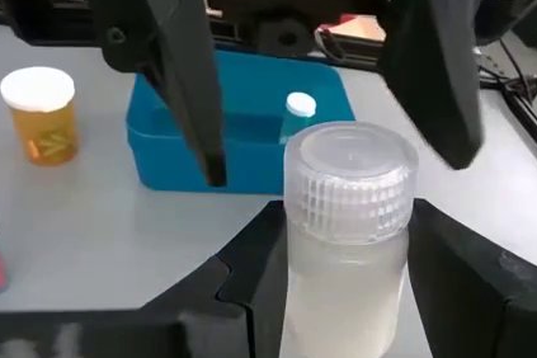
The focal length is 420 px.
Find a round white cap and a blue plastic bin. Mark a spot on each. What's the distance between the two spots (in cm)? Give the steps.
Round white cap: pixel (349, 160), depth ~ 9.0 cm
Blue plastic bin: pixel (259, 79), depth ~ 40.2 cm
Offset in the image plane ~ 9.4 cm
Depth offset = 40.2 - 9.0 = 31.2 cm
Distance = sqrt(offset in the image plane**2 + depth offset**2) = sqrt(9.4**2 + 31.2**2) = 32.6 cm
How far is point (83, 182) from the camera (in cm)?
32.1
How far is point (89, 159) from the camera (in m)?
0.338
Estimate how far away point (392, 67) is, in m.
0.137
